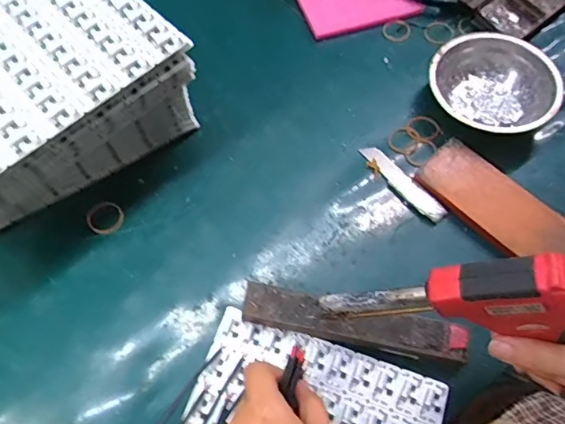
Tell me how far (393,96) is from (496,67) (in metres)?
0.114

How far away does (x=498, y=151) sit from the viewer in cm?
49.4

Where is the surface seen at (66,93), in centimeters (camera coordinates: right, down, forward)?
(-17.3, -9.5, 38.9)

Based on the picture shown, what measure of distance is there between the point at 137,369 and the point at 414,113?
1.243 feet

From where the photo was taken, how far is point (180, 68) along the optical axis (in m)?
0.426

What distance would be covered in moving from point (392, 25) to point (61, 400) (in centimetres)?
52.8

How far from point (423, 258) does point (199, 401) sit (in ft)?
0.784

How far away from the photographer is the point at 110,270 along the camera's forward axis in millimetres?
460

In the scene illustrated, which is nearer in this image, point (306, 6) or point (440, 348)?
point (440, 348)

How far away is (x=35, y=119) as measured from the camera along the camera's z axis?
37.9 centimetres

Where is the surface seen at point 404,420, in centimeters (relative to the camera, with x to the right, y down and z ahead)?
(9.8, 16.8, 39.9)

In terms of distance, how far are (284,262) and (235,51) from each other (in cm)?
26.9

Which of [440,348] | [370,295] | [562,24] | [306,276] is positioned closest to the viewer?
[370,295]

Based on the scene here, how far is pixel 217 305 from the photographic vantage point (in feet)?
1.451

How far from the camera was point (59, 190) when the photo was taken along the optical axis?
1.590 feet

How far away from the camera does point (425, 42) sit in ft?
1.901

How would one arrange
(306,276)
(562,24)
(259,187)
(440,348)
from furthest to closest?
1. (562,24)
2. (259,187)
3. (306,276)
4. (440,348)

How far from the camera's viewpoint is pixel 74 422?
0.402 m

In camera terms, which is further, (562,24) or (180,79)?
(562,24)

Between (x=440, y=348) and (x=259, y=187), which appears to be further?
(x=259, y=187)

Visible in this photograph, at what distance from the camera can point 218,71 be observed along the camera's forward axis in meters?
0.561

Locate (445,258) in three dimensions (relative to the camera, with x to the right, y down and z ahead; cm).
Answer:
(15.3, 4.3, 46.5)

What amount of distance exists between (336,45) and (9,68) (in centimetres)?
34.4
